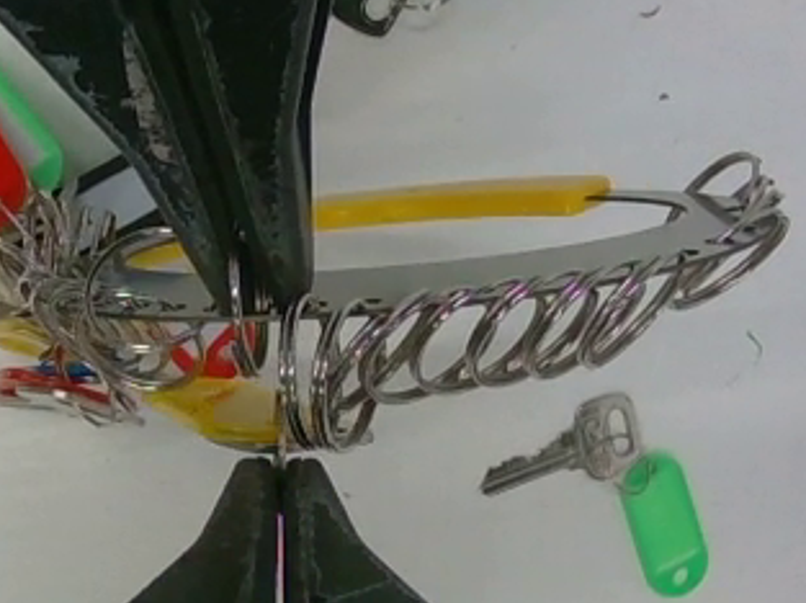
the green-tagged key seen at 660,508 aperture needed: 2.1cm
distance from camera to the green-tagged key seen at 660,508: 30.3cm
